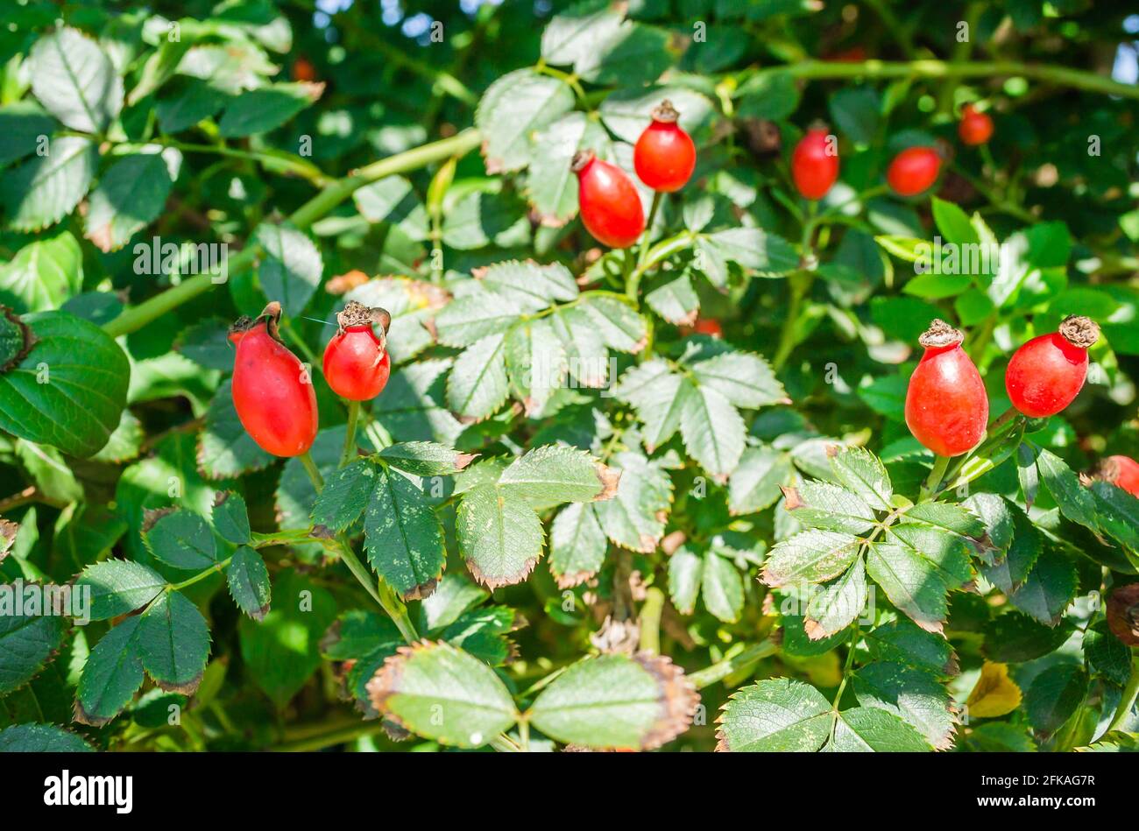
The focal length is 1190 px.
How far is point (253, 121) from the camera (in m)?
0.277
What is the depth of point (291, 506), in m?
0.228
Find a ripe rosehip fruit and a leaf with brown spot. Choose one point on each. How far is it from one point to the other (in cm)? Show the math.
Ripe rosehip fruit: pixel (272, 387), depth: about 19.0 cm
Leaf with brown spot: pixel (618, 702), depth: about 17.1 cm
Difference in the image plane: about 7.1 cm
Depth difference = 19.0 - 17.1 = 1.9 cm
Distance = sqrt(difference in the image plane^2 + depth difference^2) = sqrt(7.1^2 + 1.9^2) = 7.3 cm
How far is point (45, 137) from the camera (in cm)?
27.0
